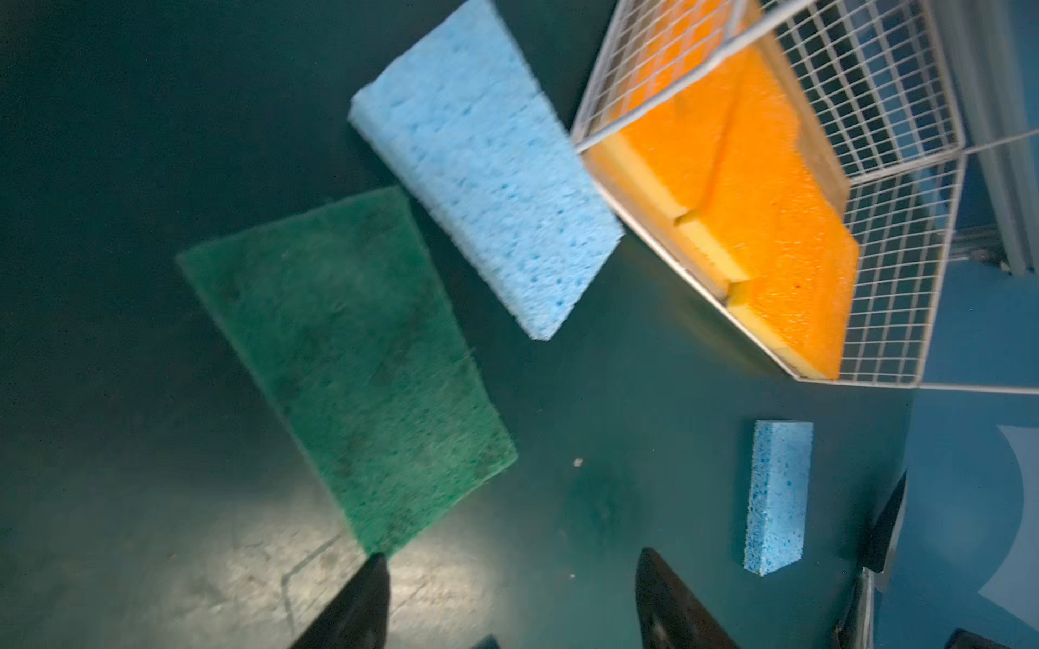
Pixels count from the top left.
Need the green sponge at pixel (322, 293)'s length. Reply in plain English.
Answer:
Estimated 0.128 m.
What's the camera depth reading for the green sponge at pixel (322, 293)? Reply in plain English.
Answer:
The green sponge at pixel (322, 293) sits about 0.137 m away.
